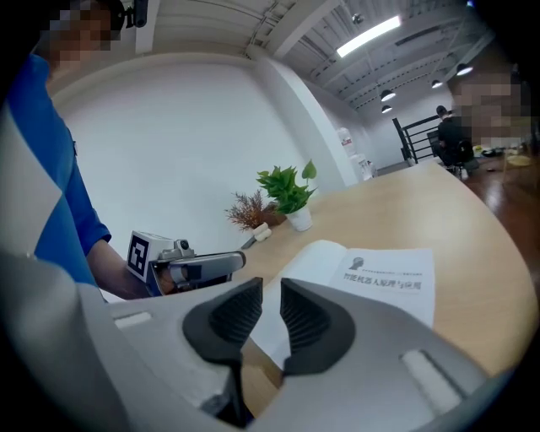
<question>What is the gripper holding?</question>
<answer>It doesn't appear to be holding anything, though its fingers are in front of an open book.</answer>
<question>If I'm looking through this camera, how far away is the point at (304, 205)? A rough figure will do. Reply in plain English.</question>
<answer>The depth is 50 centimetres.</answer>
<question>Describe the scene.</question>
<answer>A gripper with black ribbed fingers is in front of a light wooden table in an office-like room, with an open book and a potted green plant on the table. A person in a blue and white top stands at the left, with a device bearing a black-and-white marker at their hand. Another person sits in the background on the right, under hanging lamps.</answer>
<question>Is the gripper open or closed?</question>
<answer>Nearly closed, with a narrow gap</answer>
